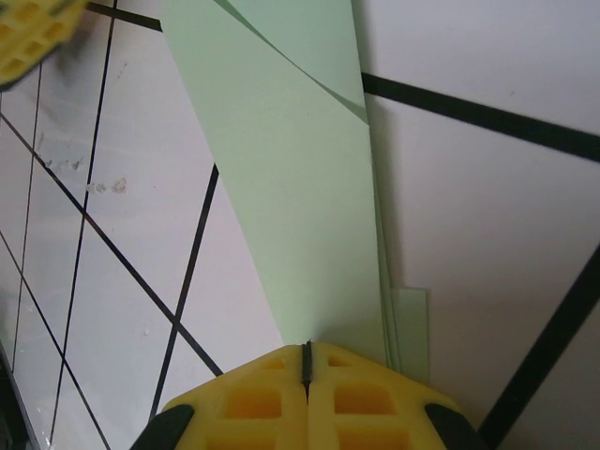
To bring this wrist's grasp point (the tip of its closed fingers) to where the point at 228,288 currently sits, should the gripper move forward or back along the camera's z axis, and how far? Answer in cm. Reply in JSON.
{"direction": "forward", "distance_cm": 2.7}

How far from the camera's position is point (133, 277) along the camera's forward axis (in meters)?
0.164

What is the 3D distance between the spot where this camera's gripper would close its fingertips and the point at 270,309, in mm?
21

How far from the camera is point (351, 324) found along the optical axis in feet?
0.289

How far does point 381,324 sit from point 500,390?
2.6 centimetres

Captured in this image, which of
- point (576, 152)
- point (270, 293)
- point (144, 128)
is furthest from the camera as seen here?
point (144, 128)

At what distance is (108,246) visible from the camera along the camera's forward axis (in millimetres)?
180

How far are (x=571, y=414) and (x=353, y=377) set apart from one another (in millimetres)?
37

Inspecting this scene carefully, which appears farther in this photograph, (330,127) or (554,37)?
(330,127)

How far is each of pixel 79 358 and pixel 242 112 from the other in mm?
187

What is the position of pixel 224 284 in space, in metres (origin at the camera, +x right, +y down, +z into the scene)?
(-0.025, 0.018, 0.122)

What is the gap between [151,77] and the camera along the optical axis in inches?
5.80

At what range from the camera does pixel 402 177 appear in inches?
3.14

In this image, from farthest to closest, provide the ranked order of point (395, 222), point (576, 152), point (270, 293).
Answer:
point (270, 293) → point (395, 222) → point (576, 152)

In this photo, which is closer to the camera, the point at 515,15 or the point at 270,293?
the point at 515,15

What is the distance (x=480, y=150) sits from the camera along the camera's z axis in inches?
2.73

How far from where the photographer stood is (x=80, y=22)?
0.630ft

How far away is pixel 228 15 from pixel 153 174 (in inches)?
2.68

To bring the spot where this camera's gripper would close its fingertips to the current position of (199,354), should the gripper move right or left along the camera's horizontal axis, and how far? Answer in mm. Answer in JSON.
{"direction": "left", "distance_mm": 38}

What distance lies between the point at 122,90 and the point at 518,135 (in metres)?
0.161

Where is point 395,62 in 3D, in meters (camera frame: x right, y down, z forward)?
(0.021, -0.036, 0.080)

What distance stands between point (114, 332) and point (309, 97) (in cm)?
15.2

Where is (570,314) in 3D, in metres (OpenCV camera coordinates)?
(0.045, 0.014, 0.061)

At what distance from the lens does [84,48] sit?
190mm

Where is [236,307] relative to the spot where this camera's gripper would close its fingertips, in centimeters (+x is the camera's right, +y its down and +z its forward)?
(-2.2, -1.0, 2.5)

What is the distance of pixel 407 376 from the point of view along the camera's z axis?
0.081 m

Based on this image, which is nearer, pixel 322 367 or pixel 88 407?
pixel 322 367
